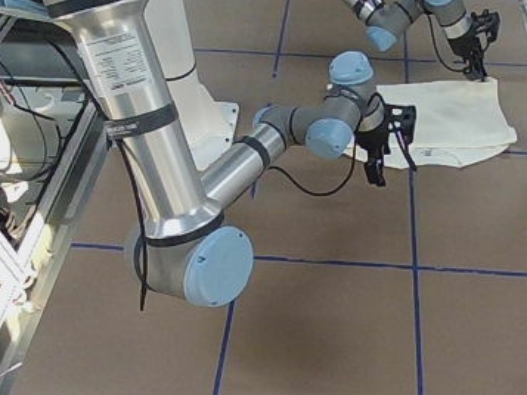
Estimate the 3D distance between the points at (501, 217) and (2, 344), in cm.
179.1
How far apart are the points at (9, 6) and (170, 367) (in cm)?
67.8
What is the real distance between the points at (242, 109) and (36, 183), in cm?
132.0
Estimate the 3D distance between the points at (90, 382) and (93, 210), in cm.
45.9
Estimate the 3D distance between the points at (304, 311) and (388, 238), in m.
0.285
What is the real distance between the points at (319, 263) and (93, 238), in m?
0.535
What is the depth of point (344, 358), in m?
1.109
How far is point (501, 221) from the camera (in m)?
1.314
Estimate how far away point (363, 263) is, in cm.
124.3
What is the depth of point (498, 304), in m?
1.187
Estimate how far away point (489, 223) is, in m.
1.319
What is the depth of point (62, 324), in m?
1.150
